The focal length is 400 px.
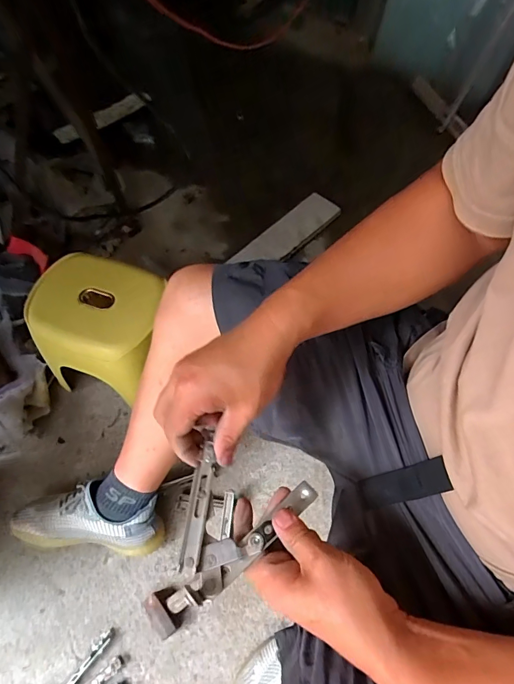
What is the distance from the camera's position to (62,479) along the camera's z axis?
81.9 centimetres

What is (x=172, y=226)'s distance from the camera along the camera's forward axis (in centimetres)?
118.7

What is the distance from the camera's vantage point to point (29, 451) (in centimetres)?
89.6

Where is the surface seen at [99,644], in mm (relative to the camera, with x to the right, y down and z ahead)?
(-292, 566, 670)

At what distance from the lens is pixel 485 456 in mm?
293

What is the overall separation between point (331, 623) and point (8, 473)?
861 millimetres

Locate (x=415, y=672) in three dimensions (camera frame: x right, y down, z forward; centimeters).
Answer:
(11.2, 23.4, 24.5)

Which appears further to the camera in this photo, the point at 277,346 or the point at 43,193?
the point at 43,193

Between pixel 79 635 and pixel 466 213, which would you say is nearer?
pixel 466 213

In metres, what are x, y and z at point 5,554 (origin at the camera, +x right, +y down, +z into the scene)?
(-0.515, 0.442, 0.772)

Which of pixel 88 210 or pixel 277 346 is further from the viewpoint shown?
pixel 88 210

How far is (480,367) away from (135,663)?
792mm

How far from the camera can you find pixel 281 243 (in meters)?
1.159

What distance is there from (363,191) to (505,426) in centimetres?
106.1

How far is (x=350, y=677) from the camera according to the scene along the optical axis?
28.4 cm

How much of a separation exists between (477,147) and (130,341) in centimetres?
63.4

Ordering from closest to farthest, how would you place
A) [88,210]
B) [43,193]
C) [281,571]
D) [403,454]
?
[281,571]
[403,454]
[88,210]
[43,193]

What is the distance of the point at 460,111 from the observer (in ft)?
4.559

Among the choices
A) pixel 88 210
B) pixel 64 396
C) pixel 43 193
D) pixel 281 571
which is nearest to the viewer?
pixel 281 571

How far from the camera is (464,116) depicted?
1.397m

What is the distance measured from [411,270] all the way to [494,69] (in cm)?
135.8

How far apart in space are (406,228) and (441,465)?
222 mm

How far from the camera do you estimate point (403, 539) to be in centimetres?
38.0
